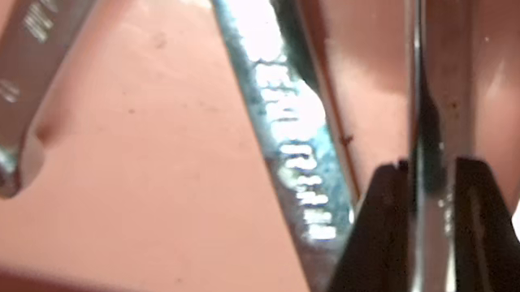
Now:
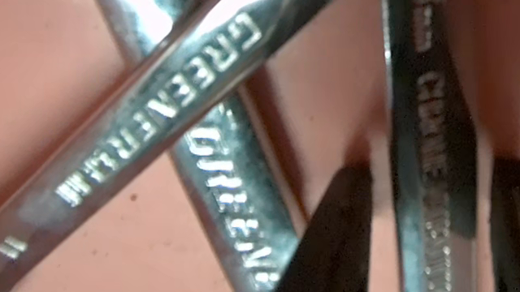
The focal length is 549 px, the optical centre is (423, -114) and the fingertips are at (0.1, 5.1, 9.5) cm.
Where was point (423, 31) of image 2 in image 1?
out of view
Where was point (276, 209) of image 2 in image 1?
[301, 58]
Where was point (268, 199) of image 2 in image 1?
[295, 49]
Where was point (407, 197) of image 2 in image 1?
[425, 53]
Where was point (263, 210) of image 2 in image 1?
[291, 59]
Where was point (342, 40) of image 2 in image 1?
out of view
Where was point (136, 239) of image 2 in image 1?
[170, 98]
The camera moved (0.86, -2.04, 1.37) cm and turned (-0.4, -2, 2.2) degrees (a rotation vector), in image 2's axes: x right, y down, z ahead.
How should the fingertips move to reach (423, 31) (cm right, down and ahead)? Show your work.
In image 1: out of view, so can't triangulate
Estimated depth ≈ 8.2 cm
Right of the camera ≈ 0.0 cm
Down from the camera ≈ 2.0 cm
From the fingertips = (right, down, depth) - fingertips = (0.0, 2.0, 8.2) - (0.1, 5.1, 9.5) = (-0.1, -3.1, -1.3) cm
Between the fingers? no
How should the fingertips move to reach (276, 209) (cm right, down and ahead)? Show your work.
In image 1: (301, 58)
Lens distortion: small
With the camera's turn undone = (301, 58) rotated by (0.4, 2, -2.2) degrees = (328, 57)
Parallax in y = 57 - 209 = -152 px
Pixels from centre = 57 - (-114) = 171 px
Depth = (focal length × move down - pixels from centre × move ahead) / parallax = (549 × (-2.04) - 171 × 1.37) / (-152) = (-1119.96 - 234.27) / (-152) = -1354.23 / (-152) = 8.9 cm
Right of the camera ≈ -2.4 cm
Down from the camera ≈ 4.9 cm
From the fingertips = (right, down, depth) - fingertips = (-2.4, 4.9, 8.9) - (0.1, 5.1, 9.5) = (-2.5, -0.2, -0.6) cm
Between the fingers? maybe
